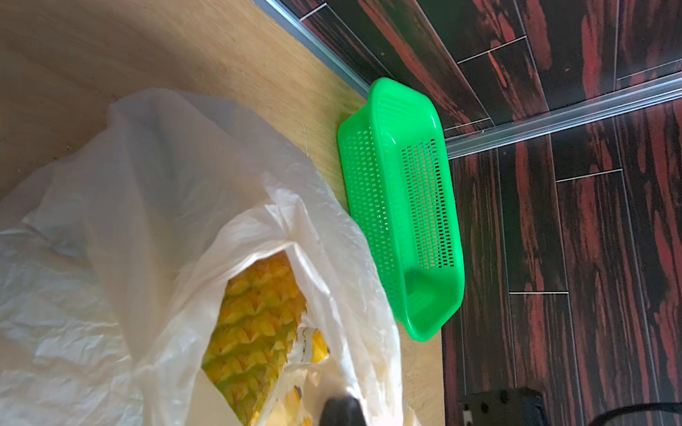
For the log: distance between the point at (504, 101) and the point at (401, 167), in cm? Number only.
24.8
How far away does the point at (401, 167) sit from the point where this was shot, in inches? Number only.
26.1
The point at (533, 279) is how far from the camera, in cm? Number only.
69.6
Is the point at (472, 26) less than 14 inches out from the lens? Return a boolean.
False
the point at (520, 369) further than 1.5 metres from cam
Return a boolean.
False
